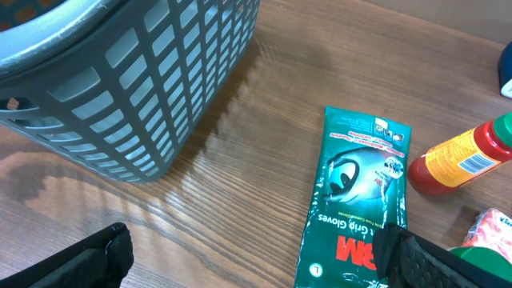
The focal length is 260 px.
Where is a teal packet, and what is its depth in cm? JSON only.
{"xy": [358, 198], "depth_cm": 35.6}
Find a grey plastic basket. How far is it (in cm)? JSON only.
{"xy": [109, 91], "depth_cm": 16.7}
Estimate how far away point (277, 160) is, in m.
0.39
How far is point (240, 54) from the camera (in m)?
0.43
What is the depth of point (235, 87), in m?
0.45
